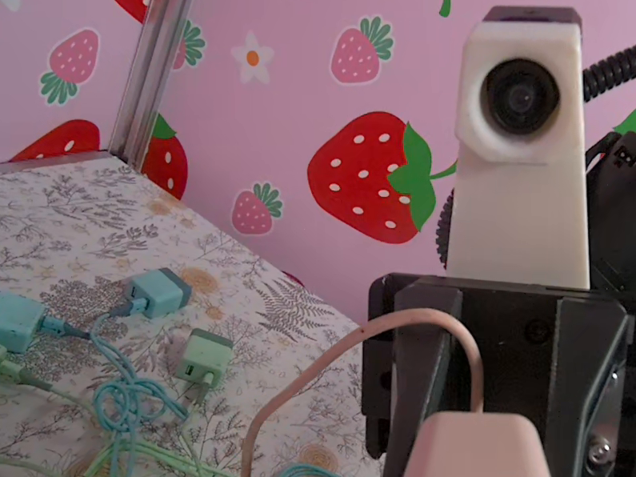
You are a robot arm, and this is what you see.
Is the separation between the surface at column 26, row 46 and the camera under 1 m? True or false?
true
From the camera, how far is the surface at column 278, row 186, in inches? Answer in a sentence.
Relative to the camera, the surface at column 278, row 186 sits at a depth of 33.2 in.
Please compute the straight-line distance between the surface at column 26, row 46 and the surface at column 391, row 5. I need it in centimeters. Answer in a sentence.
The estimated distance from the surface at column 391, row 5 to the surface at column 26, row 46 is 40.5 cm.
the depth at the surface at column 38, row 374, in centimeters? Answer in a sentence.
Seen from the camera, the surface at column 38, row 374 lies at a depth of 51.8 cm.
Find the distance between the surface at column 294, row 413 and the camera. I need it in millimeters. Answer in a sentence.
The camera is separated from the surface at column 294, row 413 by 582 mm.
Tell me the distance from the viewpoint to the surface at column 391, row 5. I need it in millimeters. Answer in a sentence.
From the lens, the surface at column 391, row 5 is about 705 mm away.
